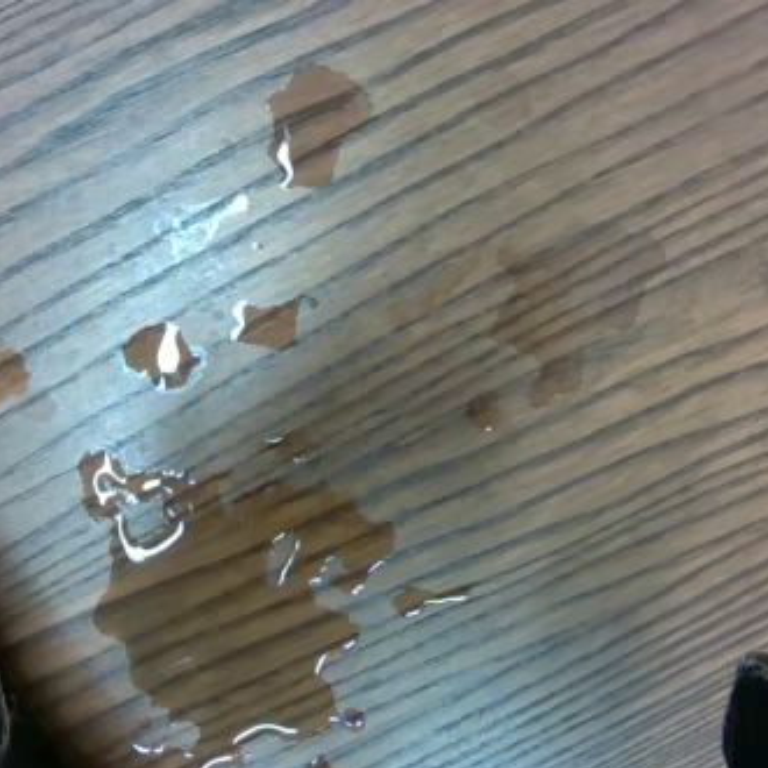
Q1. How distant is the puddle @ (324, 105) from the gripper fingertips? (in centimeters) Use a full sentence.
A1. The gap between the jaw tips and the puddle @ (324, 105) is about 14.7 cm.

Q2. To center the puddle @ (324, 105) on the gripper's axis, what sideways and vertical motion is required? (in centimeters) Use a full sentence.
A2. In gripper coordinates, pointing the fingers straight at the puddle @ (324, 105) calls for a shift of 1.0 cm left and 6.3 cm up.

